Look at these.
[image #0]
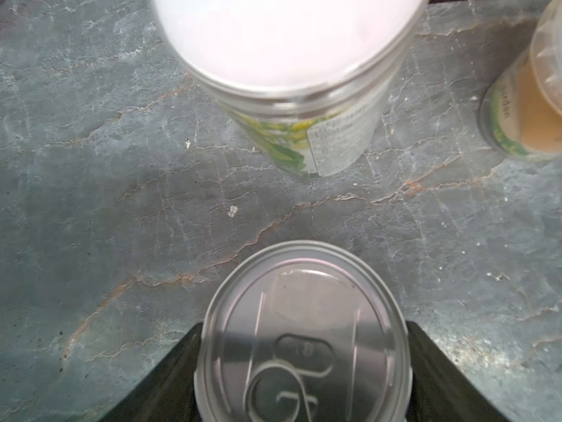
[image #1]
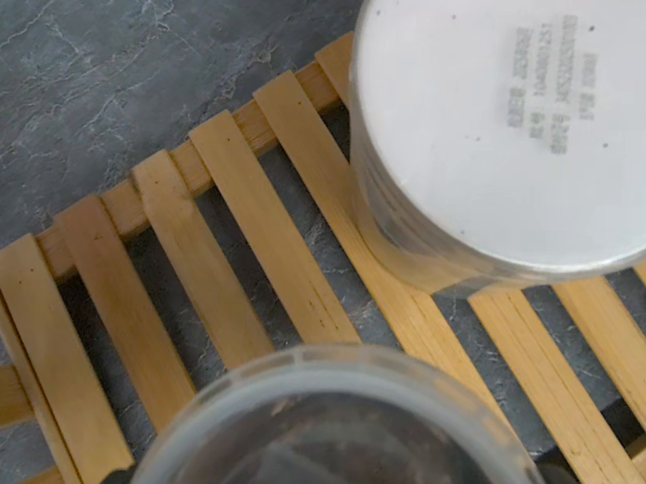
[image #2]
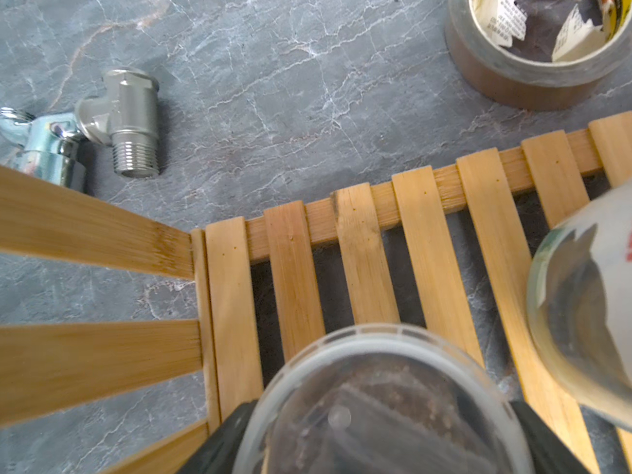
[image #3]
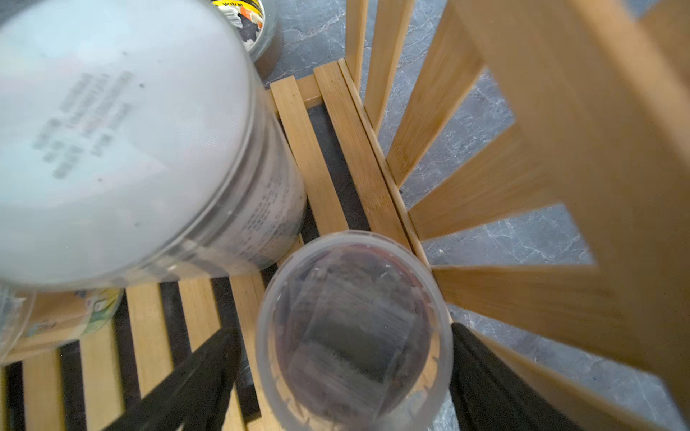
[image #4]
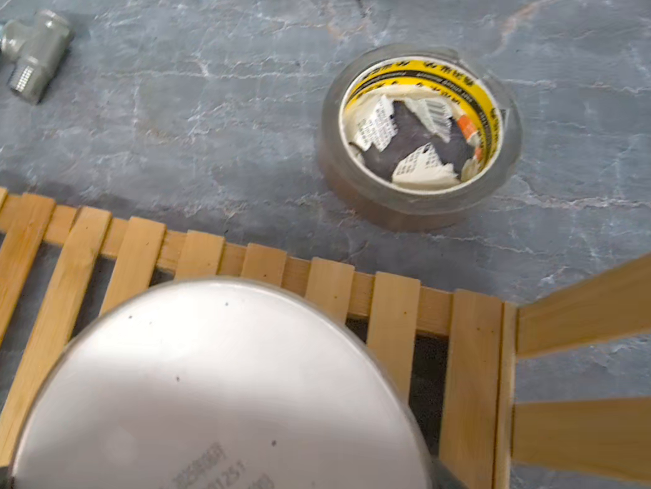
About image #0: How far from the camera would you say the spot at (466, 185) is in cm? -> about 13.3 centimeters
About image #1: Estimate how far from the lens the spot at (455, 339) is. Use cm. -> about 20.5 centimeters
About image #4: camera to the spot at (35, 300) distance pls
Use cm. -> about 19.1 centimeters
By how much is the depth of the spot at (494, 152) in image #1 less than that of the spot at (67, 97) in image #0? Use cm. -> 9.4 centimeters
